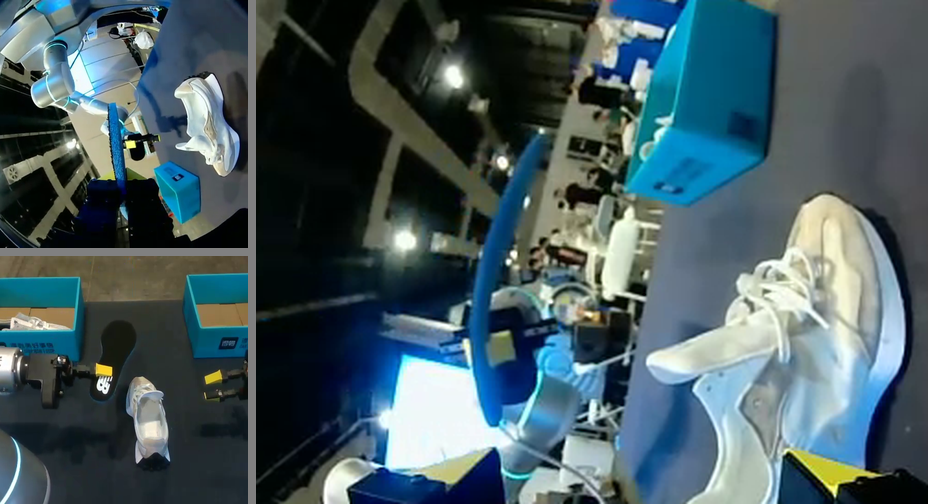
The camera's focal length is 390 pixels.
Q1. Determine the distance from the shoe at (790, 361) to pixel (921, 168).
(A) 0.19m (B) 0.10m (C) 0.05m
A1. (A)

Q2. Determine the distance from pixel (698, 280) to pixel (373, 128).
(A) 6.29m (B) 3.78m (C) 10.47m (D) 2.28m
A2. (A)

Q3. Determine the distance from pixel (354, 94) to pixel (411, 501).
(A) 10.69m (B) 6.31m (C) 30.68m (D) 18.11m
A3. (B)

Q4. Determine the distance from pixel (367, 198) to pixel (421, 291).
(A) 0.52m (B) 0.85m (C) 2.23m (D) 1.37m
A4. (C)

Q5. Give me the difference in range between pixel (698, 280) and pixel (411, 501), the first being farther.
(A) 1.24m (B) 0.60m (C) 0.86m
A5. (B)

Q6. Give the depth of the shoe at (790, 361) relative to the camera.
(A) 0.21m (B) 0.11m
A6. (A)

